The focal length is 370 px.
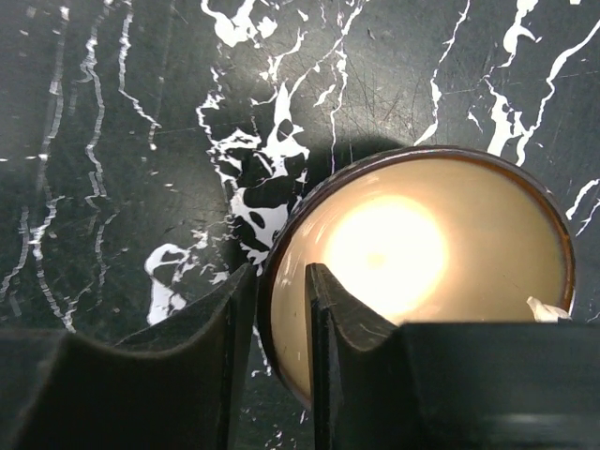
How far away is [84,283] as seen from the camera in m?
0.178

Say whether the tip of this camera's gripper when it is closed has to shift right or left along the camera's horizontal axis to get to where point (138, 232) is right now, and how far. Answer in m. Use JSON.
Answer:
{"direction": "left", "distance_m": 0.068}

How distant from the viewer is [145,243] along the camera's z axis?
6.85 inches

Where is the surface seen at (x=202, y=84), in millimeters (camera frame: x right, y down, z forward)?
(-41, -60, 154)

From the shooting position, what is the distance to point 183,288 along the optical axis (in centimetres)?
18.3

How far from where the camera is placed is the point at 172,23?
147 millimetres

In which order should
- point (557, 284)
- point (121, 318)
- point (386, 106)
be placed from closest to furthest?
point (557, 284), point (386, 106), point (121, 318)

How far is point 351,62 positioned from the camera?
0.155 meters

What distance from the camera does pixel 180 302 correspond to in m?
0.185

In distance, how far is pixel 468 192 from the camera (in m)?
0.142

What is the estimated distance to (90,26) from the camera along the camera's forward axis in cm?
14.5

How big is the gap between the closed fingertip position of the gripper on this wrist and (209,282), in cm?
5.1

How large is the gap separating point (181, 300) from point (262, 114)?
0.099 meters

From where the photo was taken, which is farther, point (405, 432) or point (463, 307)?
point (463, 307)

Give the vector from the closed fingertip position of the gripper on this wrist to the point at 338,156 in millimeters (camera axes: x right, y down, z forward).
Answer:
(25, -50, 18)

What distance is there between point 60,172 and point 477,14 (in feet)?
0.629

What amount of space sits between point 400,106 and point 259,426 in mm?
189

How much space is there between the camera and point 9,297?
17.8cm

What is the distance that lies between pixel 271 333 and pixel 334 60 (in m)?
0.113

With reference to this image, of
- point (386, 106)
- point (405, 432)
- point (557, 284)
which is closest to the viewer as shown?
point (405, 432)

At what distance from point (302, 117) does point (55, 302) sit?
150 mm

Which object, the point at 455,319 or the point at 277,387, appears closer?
the point at 455,319

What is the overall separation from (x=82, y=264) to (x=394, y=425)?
0.178 metres

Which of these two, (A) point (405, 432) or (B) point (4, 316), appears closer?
(A) point (405, 432)

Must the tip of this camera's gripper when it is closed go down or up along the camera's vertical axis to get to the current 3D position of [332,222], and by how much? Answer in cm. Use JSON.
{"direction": "up", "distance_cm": 1.9}

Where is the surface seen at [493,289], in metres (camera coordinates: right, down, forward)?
(0.082, 0.026, 0.156)

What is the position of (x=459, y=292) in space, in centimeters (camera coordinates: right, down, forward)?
(7.2, 2.9, 16.7)
